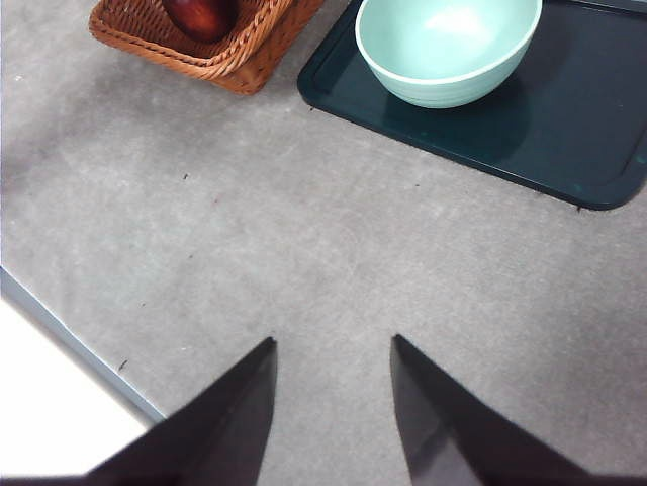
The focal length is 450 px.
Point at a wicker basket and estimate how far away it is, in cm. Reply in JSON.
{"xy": [239, 63], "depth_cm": 34.4}
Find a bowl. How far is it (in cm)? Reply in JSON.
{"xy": [439, 53], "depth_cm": 35.7}
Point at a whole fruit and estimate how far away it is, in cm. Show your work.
Pixel: (205, 20)
Edge pixels: (172, 21), (235, 21)
Size in the image = 235 − 172 = 63 px
True size ≈ 5.6 cm
Depth = focal length × true size / size in the image = 450 × 5.6 / 63 = 40.0 cm
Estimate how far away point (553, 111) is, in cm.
31.4
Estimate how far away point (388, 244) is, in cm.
31.4
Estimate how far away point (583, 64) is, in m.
0.322
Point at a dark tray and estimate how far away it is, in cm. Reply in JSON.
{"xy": [560, 131], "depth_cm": 30.6}
